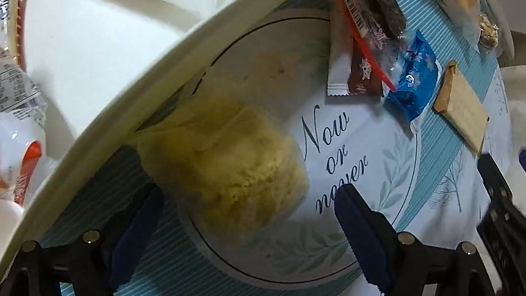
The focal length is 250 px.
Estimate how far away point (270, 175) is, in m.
0.109
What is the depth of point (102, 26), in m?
0.119
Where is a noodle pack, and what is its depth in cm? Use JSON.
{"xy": [224, 166], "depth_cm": 10.2}
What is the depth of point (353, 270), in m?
0.162
